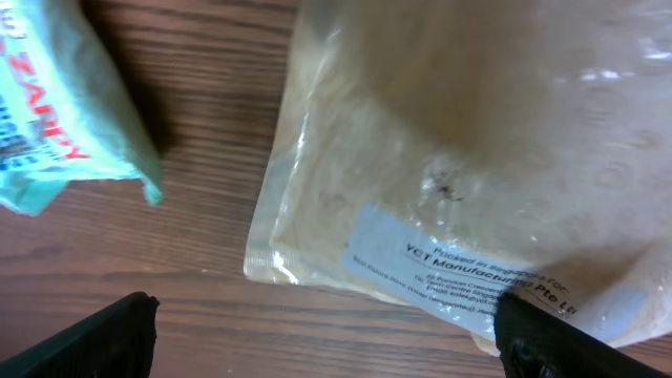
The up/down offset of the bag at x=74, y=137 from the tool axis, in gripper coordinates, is 4.4 centimetres up.
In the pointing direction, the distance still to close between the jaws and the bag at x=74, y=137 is 2.1 centimetres.
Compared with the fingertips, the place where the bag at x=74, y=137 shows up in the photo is higher.
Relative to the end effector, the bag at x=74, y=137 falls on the left.
